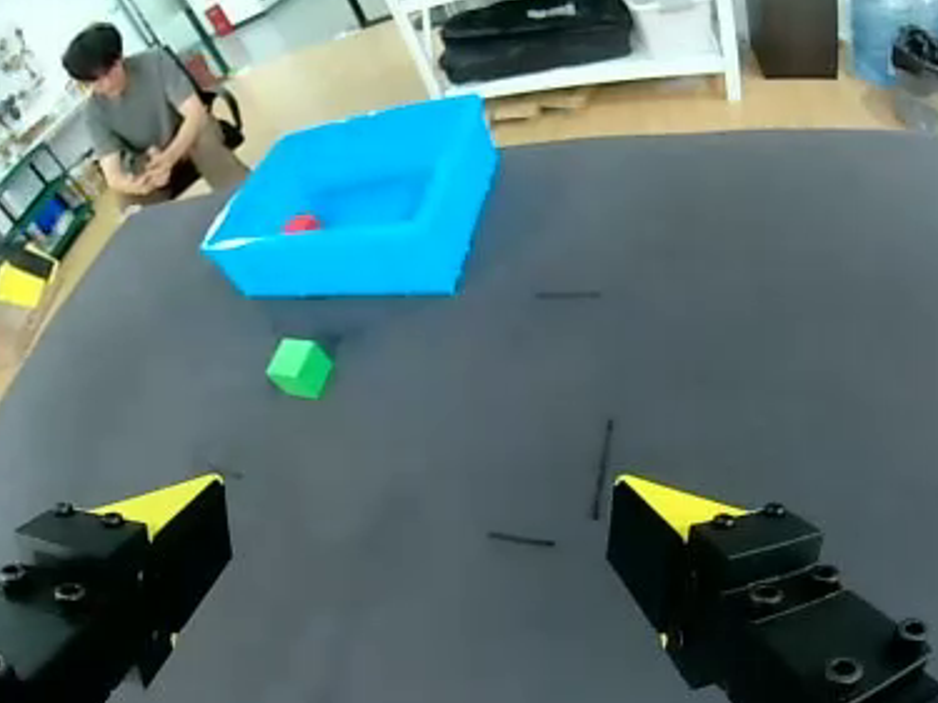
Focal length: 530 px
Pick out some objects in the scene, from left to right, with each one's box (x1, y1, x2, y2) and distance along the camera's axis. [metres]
1. blue plastic bin: [200, 95, 498, 298], 0.500 m
2. green cube: [268, 338, 333, 400], 0.358 m

